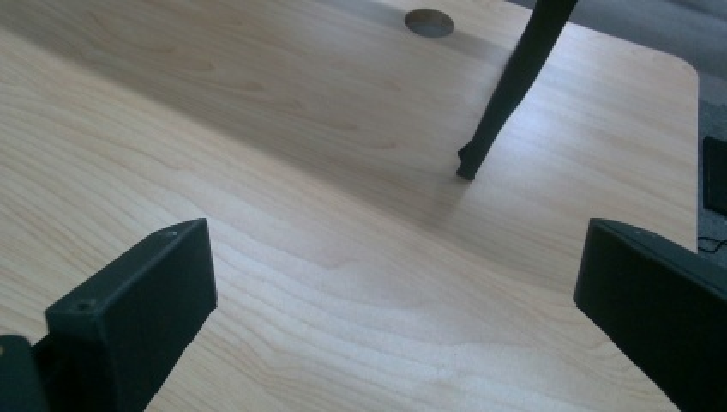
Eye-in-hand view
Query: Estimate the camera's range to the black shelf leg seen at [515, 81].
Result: ~7.1 inches
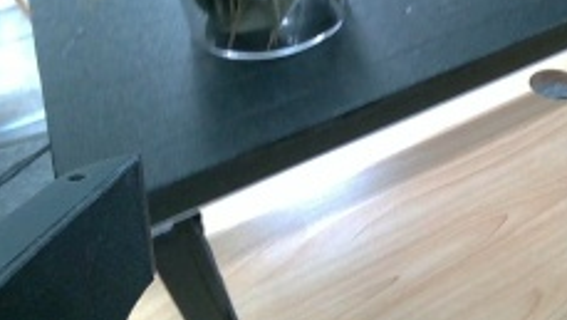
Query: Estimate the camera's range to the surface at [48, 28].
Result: ~10.0 inches
